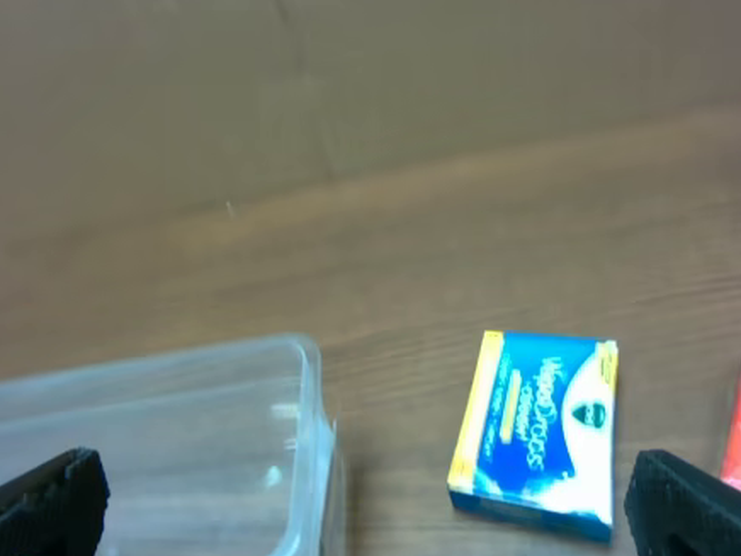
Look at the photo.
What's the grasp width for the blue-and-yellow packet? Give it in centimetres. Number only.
7.9
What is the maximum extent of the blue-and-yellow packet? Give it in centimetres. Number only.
11.3
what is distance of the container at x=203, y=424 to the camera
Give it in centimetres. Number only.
35.3
